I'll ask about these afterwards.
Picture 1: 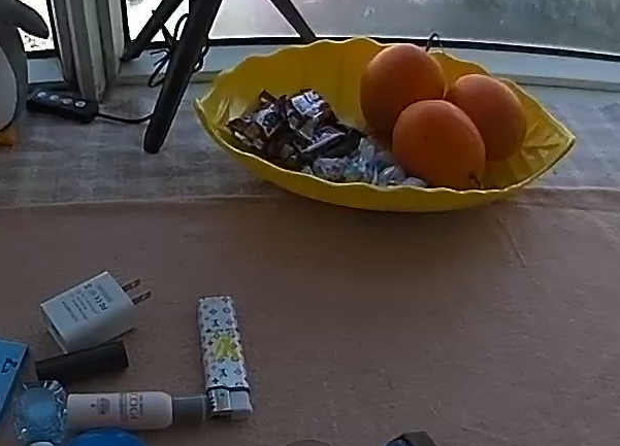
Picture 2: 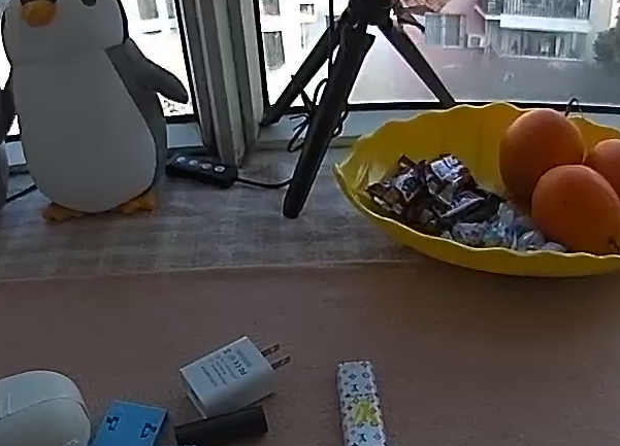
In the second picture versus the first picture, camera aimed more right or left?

left

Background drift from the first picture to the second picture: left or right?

right

